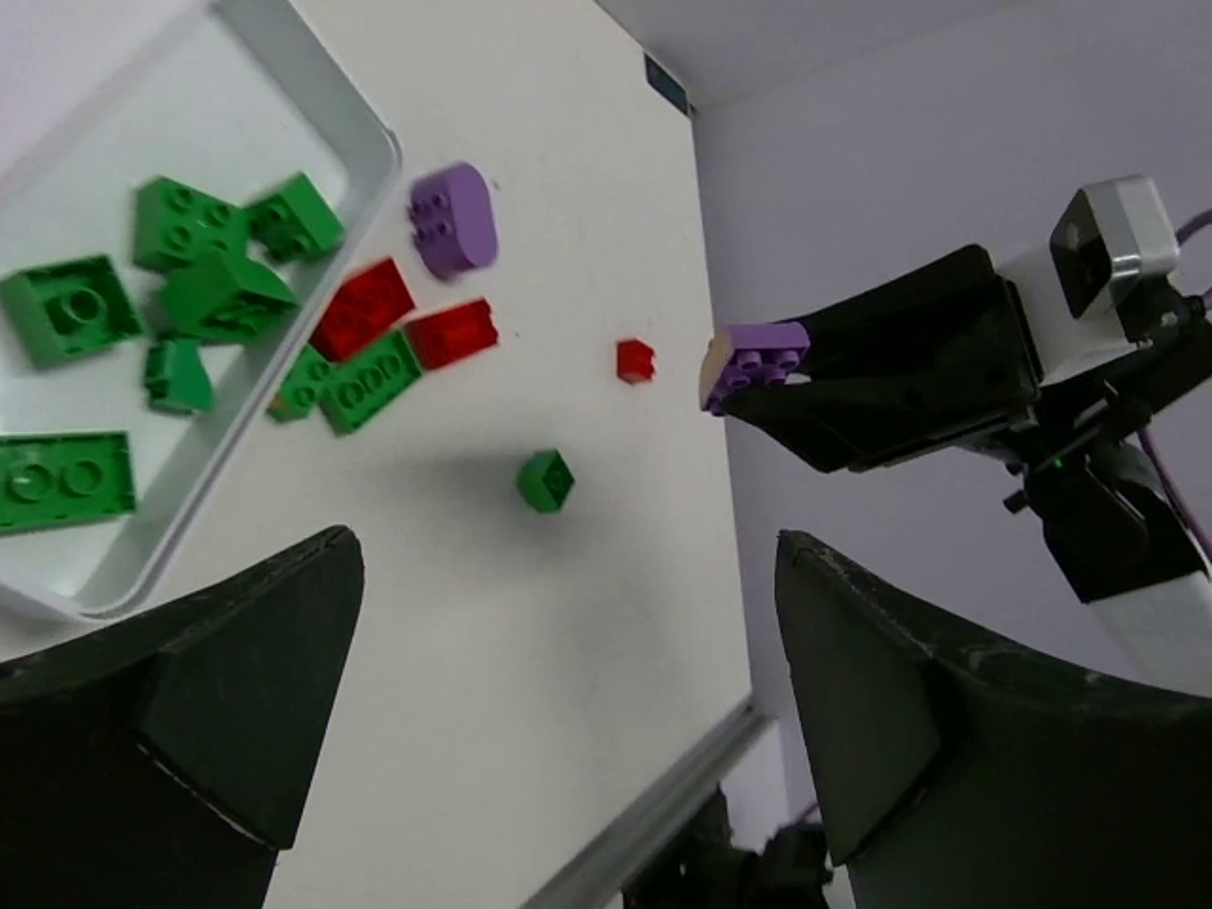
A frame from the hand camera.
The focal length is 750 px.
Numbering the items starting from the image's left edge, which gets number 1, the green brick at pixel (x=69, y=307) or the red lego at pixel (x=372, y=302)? the green brick
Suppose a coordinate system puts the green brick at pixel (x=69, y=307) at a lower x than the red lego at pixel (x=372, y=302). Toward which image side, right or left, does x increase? right
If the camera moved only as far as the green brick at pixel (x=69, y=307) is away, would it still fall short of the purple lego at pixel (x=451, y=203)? yes
